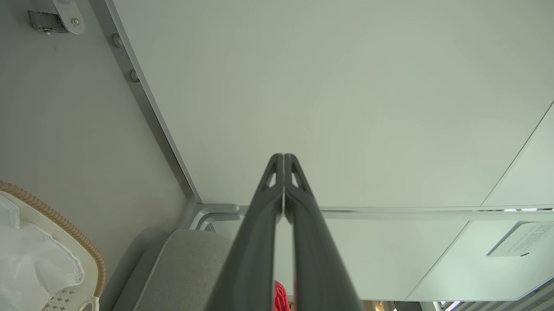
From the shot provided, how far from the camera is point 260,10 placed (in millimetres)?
430

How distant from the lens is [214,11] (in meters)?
0.43
